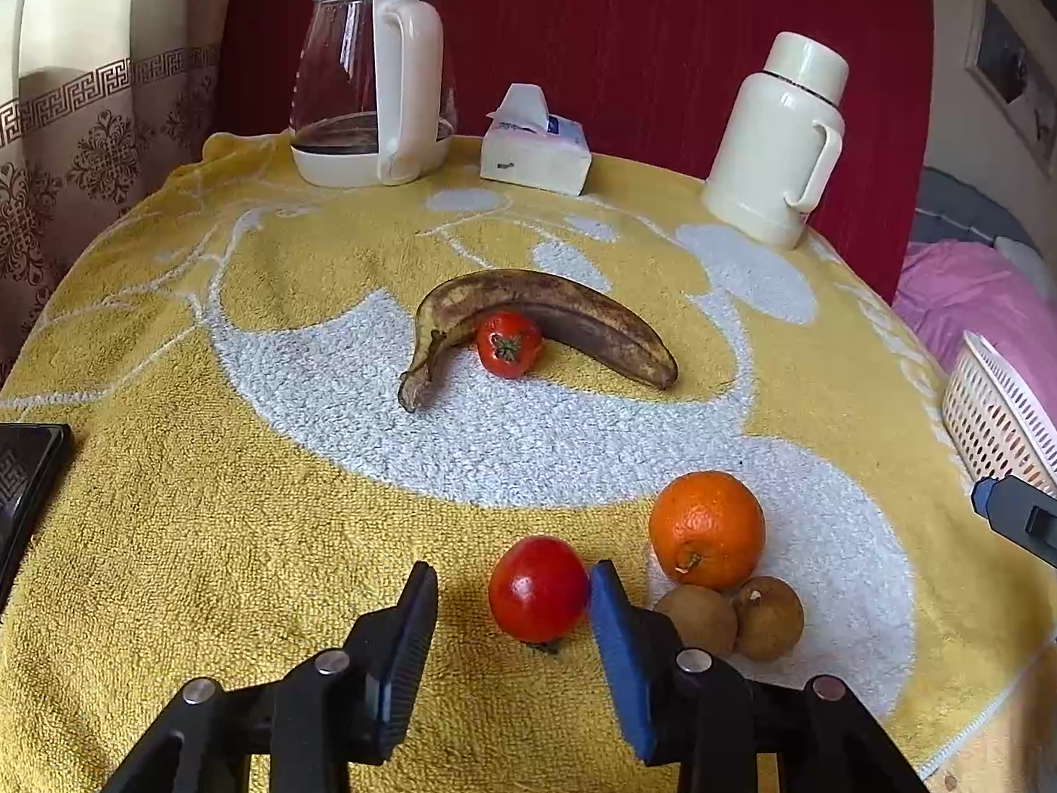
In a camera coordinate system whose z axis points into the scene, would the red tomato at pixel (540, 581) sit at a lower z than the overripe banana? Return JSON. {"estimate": "yes"}
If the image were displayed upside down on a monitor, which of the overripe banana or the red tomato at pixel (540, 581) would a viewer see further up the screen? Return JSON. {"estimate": "the red tomato"}
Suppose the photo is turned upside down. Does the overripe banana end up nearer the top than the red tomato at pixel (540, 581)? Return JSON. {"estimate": "no"}
